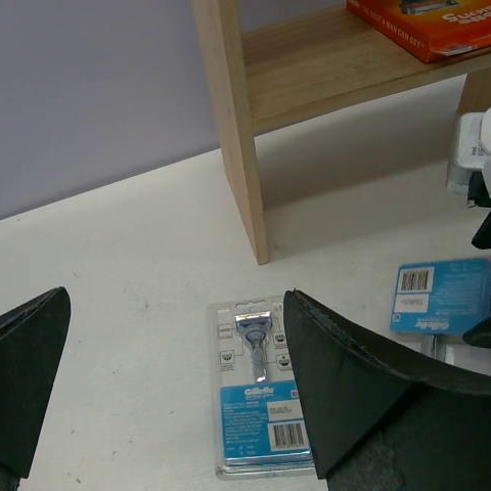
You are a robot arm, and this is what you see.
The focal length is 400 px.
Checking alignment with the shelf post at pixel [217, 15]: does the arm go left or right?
Right
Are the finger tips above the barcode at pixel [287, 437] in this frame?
Yes
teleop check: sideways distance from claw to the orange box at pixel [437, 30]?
Right: 22.3 centimeters
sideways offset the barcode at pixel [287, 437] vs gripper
Right: 9.4 centimeters
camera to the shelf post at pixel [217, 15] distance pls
About 31.5 centimeters
